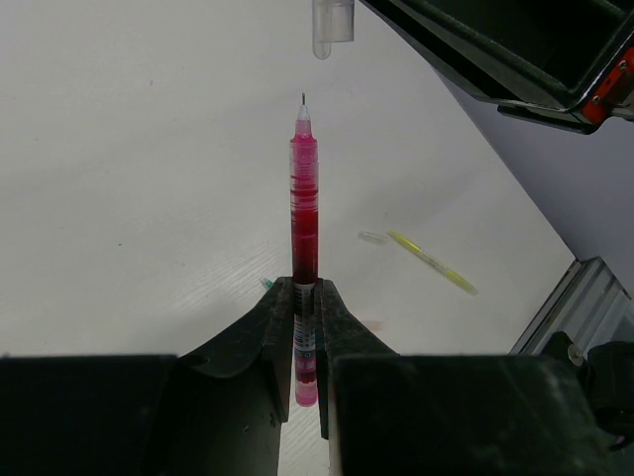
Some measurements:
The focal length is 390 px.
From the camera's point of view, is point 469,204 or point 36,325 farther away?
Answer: point 469,204
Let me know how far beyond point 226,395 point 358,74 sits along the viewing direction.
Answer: 523 mm
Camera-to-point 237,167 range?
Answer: 425 mm
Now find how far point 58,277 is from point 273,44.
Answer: 390 mm
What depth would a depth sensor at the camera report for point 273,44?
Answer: 519 mm
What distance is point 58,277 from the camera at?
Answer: 315 mm
